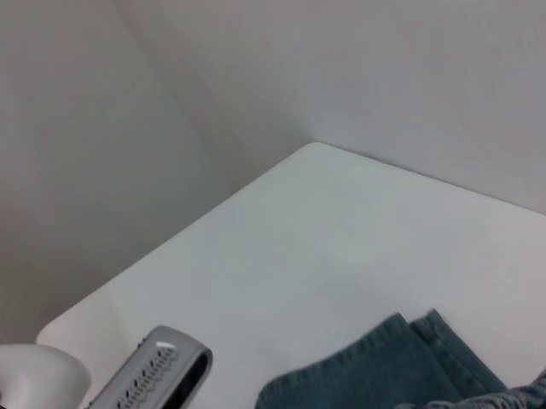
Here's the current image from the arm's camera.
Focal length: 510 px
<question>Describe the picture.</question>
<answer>A white table against plain grey-white walls, with dark blue-green fabric at the bottom and part of a grey and white device at the lower left.</answer>
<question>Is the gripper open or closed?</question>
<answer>Can't tell from this view</answer>
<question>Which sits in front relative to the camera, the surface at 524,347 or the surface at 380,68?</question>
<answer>The surface at 524,347</answer>
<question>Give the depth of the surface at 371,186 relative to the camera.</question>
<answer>Approx. 0.744m</answer>
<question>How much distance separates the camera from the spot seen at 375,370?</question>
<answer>Approx. 0.482m</answer>
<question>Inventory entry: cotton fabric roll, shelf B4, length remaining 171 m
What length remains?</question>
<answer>171 m</answer>
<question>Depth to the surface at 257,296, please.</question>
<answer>Approx. 0.656m</answer>
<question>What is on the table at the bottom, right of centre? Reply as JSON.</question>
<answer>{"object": "dark blue-green fabric"}</answer>
